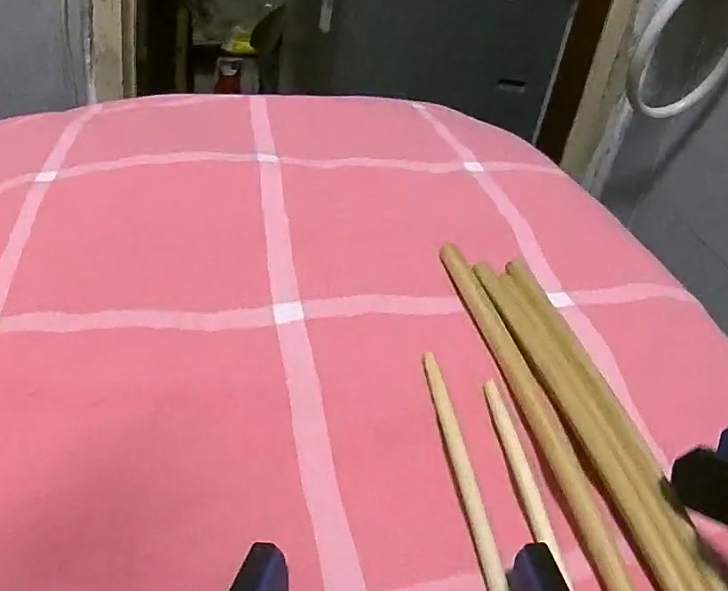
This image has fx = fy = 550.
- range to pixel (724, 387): 18.8 centimeters
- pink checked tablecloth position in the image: (144, 371)
